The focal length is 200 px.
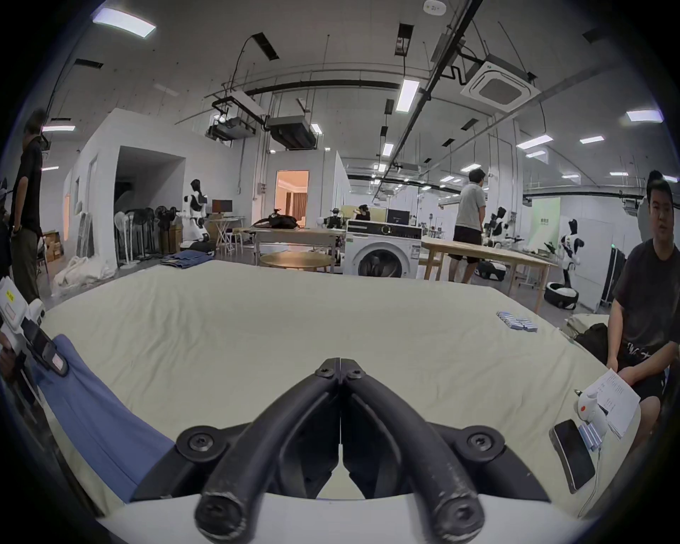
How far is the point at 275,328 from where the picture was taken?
18.76 inches

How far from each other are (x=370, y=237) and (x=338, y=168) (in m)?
5.818

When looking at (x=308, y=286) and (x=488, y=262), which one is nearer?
(x=308, y=286)

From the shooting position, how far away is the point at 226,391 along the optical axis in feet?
0.849

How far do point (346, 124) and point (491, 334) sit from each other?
358.43 inches

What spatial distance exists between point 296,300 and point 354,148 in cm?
862.5

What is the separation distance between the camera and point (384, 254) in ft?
5.075

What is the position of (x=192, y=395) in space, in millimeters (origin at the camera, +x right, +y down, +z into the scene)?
(-239, 200, 226)

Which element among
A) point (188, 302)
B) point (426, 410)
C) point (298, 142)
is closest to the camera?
point (426, 410)

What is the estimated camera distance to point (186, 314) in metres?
0.459

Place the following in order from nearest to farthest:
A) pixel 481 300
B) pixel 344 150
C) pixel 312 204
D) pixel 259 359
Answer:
pixel 259 359, pixel 481 300, pixel 312 204, pixel 344 150

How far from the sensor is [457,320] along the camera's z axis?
1.914ft

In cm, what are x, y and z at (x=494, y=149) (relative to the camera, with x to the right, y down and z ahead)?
(511.1, -405.2, 449.0)

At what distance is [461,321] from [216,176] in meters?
6.410

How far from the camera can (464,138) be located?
20.907ft

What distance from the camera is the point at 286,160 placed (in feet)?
19.410

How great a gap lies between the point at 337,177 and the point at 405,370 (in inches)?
271.77

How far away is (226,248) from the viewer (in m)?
4.319

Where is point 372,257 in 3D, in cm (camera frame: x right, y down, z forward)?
(25.4, -11.4, 155.7)

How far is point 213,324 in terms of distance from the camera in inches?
17.36

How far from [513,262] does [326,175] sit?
5859mm

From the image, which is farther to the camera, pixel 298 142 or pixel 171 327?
pixel 298 142

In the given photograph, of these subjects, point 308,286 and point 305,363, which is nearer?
point 305,363
